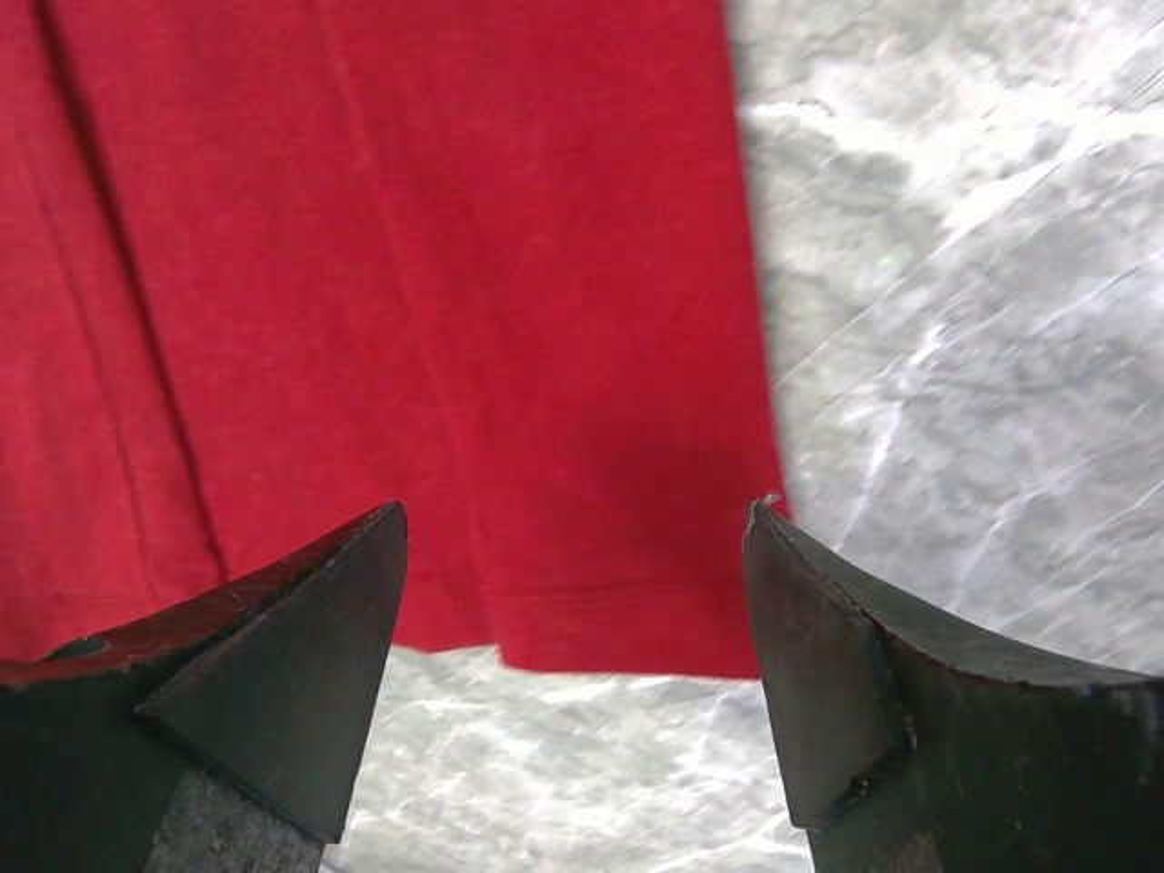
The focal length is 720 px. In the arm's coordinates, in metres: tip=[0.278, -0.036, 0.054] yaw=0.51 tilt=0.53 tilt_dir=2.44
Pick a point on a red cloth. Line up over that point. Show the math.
Red cloth: at (341, 255)
Going straight down, the gripper lands at: (609, 447)
Error right in the image ≈ -0.069 m
Error up in the image ≈ 0.048 m
Image right, in the arm's axes = (cos(yaw), sin(yaw)) = (cos(0.51), sin(0.51)) = (0.873, 0.488)
Image up, in the arm's axes = (-sin(yaw), cos(yaw)) = (-0.488, 0.873)
Move = error right * image right + error up * image up = -0.069 * (0.873, 0.488) + 0.048 * (-0.488, 0.873) = (-0.084, 0.008) m
New position = tip + move = (0.278, -0.036) + (-0.084, 0.008) = (0.194, -0.028) m
Length of the move = sqrt((-0.084)^2 + 0.008^2) = 0.084 m
Lined up to begin with (within 0.02 m)? 0.084 >= 0.02, so no
